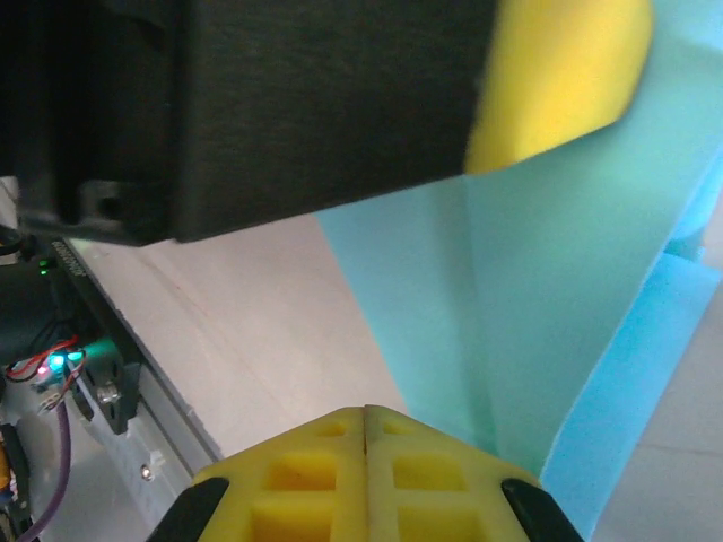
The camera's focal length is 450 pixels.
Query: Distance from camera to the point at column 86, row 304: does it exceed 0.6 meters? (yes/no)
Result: no
